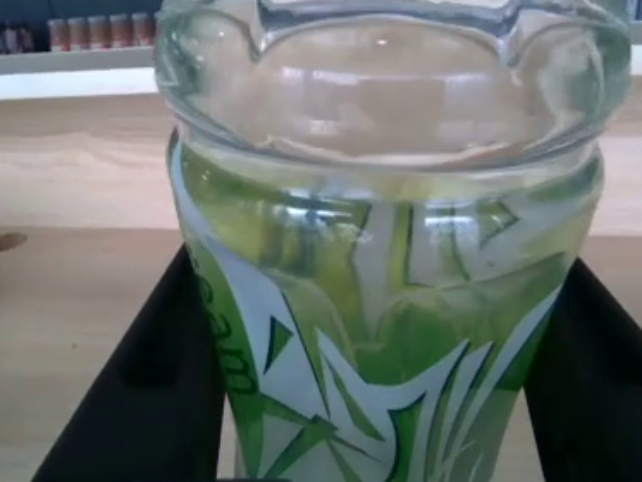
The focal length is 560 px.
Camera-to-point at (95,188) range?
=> 24.2 inches.
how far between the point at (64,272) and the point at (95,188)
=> 4.4 inches.
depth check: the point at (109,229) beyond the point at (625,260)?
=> Yes.
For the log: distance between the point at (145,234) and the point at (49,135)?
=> 5.8 inches.
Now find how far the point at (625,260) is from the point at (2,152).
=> 24.7 inches.
